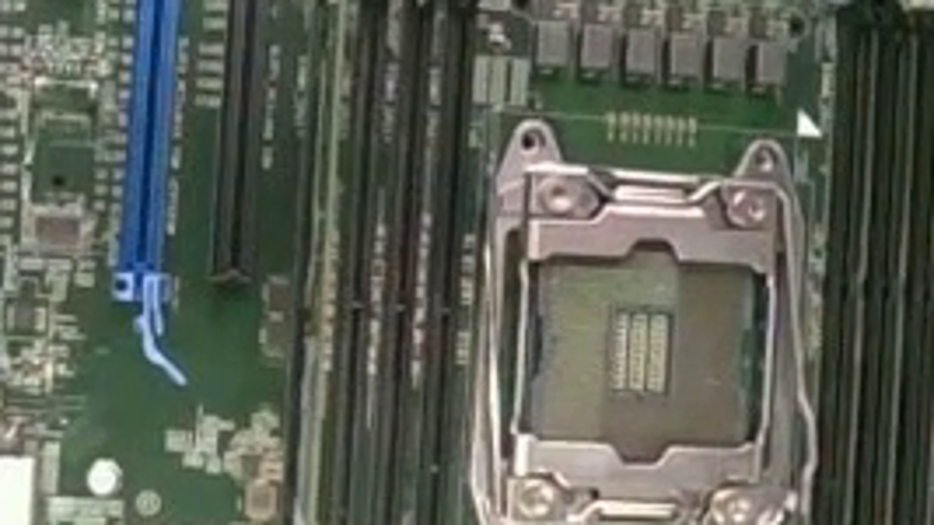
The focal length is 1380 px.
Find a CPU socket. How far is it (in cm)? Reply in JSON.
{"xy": [641, 376], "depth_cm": 32.4}
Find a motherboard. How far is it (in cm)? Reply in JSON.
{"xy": [337, 204], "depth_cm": 31.9}
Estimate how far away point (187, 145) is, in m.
0.317
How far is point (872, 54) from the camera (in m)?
0.331
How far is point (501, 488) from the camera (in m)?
0.320
